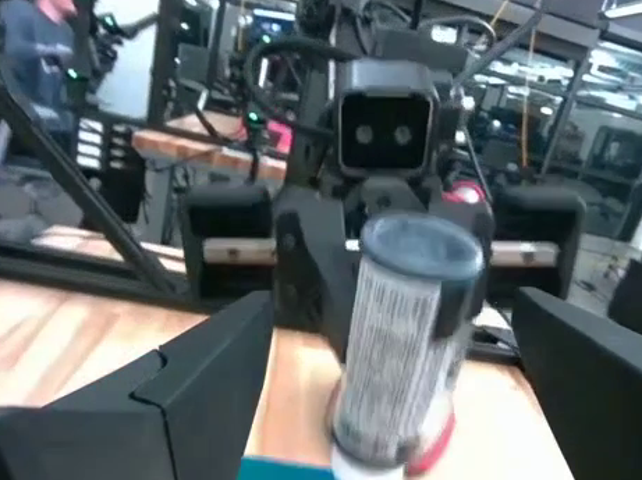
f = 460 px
Prompt: is the gripper right of the white cap at (355, 472)
Write 1 for yes and 0 for no.
Response: 1

Prompt: how far ahead along the gripper direction is the white cap at (355, 472)
Response: Around 1.0 cm to go.

Prompt: wrist view, fingers at the white cap at (355, 472), up or down?
Response: Should be down.

